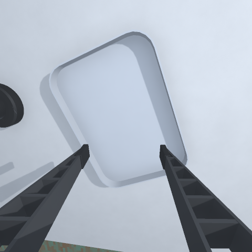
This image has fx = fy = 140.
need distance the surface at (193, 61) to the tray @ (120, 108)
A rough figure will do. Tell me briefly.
6 in
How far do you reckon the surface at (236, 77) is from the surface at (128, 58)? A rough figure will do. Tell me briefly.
Somewhere around 7 in.
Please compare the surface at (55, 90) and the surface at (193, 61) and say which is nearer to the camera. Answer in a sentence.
That's the surface at (193, 61).
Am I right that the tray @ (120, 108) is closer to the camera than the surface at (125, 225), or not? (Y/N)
Y.
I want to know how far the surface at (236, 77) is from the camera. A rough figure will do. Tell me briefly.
Maybe 9 in.
